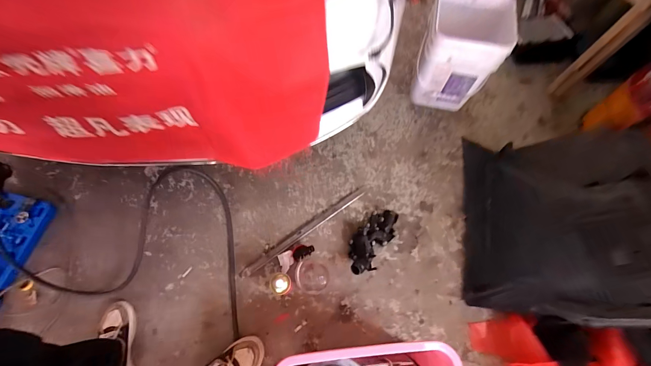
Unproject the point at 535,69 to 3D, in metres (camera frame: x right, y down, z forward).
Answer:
(1.087, -0.590, 1.465)

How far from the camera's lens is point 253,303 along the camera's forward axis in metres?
0.990

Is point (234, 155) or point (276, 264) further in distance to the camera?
point (276, 264)

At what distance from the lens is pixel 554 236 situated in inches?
34.13

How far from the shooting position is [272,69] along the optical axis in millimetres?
597

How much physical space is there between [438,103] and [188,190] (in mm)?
1131

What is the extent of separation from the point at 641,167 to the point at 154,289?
1.569 meters

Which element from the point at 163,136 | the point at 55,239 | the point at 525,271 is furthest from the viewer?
the point at 55,239

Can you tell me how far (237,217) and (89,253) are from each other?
56.5cm

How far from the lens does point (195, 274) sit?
1034 mm

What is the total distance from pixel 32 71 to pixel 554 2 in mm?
2232

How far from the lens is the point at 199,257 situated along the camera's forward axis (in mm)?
1050

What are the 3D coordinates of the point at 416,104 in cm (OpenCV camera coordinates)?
(41.6, -36.2, 129.6)

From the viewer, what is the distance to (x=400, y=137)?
124.1cm

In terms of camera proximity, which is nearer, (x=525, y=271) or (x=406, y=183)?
(x=525, y=271)

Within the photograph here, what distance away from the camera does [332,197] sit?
3.687 feet

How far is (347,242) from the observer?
1.059 metres

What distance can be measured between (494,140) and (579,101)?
44.2 centimetres

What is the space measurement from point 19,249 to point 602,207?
1923 millimetres

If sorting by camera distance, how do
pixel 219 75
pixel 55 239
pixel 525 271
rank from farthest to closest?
pixel 55 239 → pixel 525 271 → pixel 219 75

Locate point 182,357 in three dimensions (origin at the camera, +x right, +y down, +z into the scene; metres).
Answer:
(-0.479, 0.585, 0.948)

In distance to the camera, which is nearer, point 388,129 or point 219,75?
point 219,75

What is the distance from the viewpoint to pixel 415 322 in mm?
967
